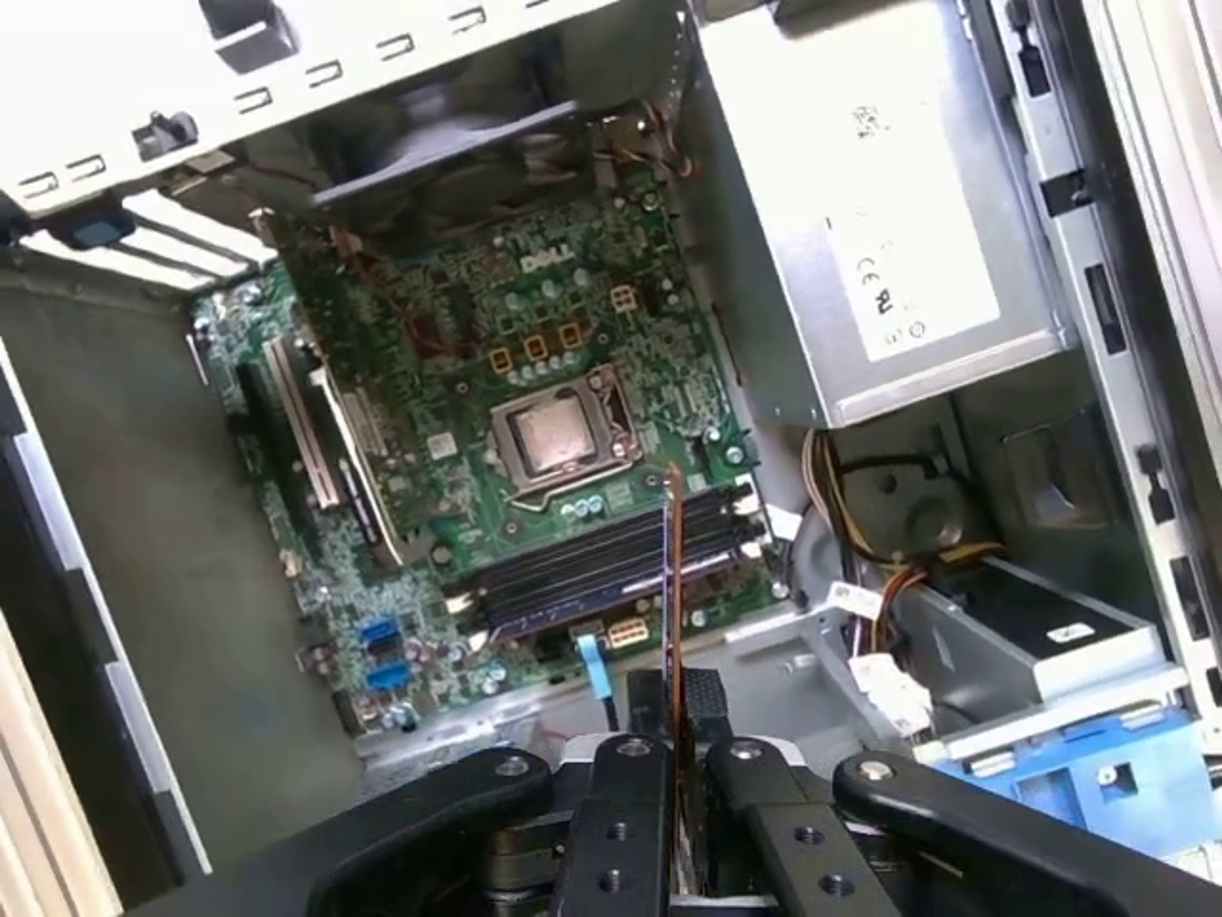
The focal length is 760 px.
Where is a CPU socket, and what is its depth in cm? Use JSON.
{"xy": [566, 434], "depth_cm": 37.7}
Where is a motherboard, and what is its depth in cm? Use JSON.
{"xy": [464, 415], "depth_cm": 38.2}
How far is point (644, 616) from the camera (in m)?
0.379
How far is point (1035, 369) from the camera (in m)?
0.273
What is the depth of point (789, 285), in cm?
23.3
